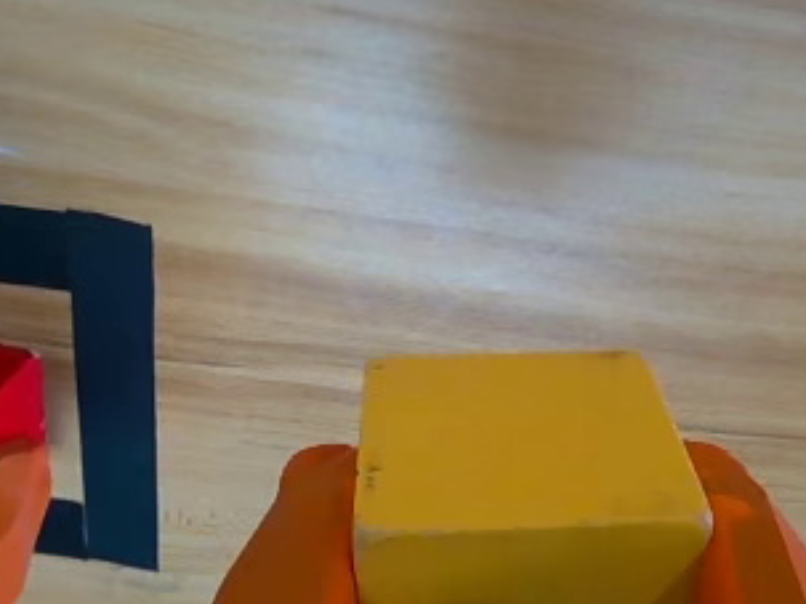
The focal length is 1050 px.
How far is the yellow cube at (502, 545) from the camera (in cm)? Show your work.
Real span ≈ 3.9 cm
Endpoints: (354, 549), (705, 540)
Apparent span = sqrt((705 - 354)^2 + (549 - 540)^2) = 351 px
Distance from the camera = focal length * real span / apparent span = 1050 * 3.9 / 351 = 11.7 cm
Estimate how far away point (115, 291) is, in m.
0.247
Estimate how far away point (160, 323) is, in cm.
25.1
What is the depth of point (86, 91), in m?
0.223
